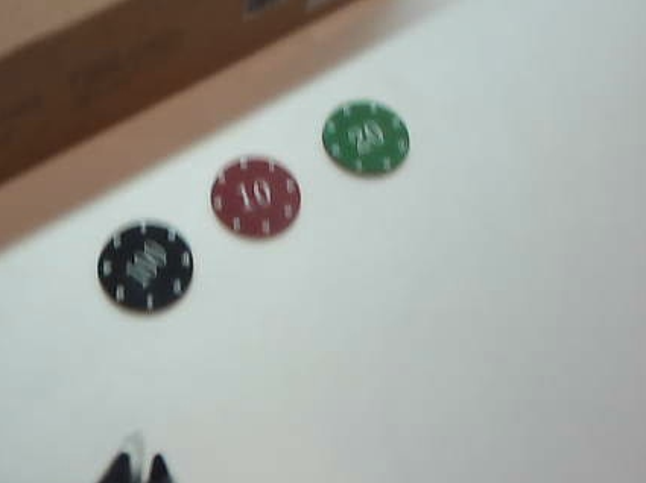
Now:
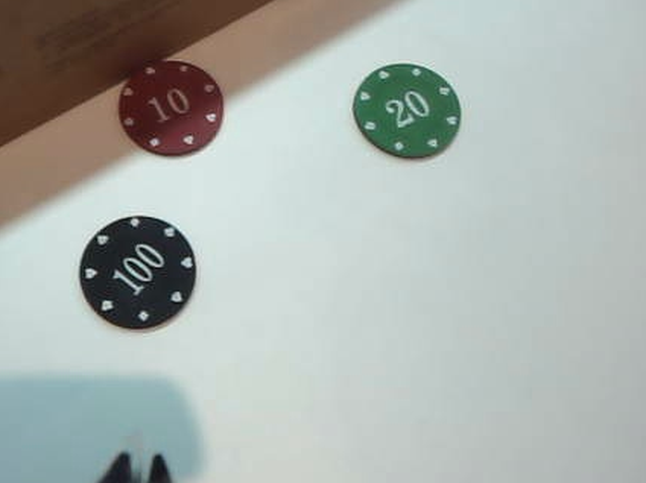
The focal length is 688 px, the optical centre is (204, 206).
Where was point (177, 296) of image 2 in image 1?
[177, 288]
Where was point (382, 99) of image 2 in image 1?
[345, 128]
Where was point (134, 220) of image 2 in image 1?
[143, 229]
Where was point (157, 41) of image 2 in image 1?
[163, 82]
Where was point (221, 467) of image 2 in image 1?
[217, 419]
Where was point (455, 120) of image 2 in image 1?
[404, 146]
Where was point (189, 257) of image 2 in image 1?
[187, 257]
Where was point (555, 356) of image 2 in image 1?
[491, 330]
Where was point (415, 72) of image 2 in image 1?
[372, 105]
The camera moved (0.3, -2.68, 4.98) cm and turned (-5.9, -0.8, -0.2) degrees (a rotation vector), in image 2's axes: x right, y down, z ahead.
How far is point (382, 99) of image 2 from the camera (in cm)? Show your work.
Match in image 1: (345, 128)
Lens distortion: small
With the camera's turn undone = (345, 128) rotated by (5.9, 0.8, 0.2) degrees = (358, 55)
Shift in y = 55 - 99 = -44 px
Pixels from centre = 55 - 206 = -151 px
Depth = (focal length × move down - pixels from centre × move ahead) / shift = (688 × (-2.68) - (-151) × 4.98) / (-44) = (-1843.84 - (-751.98)) / (-44) = -1091.86 / (-44) = 24.8 cm
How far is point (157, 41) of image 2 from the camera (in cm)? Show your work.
Match in image 1: (163, 82)
Lens distortion: small
With the camera's turn undone = (163, 82) rotated by (5.9, 0.8, 0.2) degrees = (172, 7)
Shift in y = 7 - 41 = -34 px
Pixels from centre = 7 - 206 = -199 px
Depth = (focal length × move down - pixels from centre × move ahead) / shift = (688 × (-2.68) - (-199) × 4.98) / (-34) = (-1843.84 - (-991.02)) / (-34) = -852.82 / (-34) = 25.1 cm
